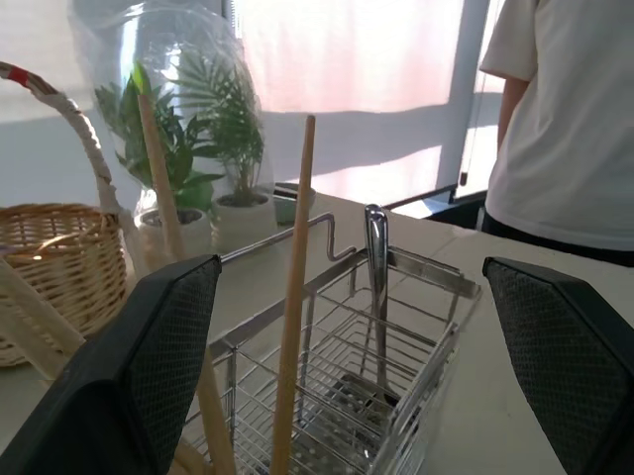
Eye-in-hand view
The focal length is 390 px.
From the viewpoint of this photo, the surface at 559,292 is 7.3 centimetres away.
The surface at 242,30 sits 90.5 centimetres from the camera.
The image puts the surface at 45,343 at a depth of 12.1 centimetres.
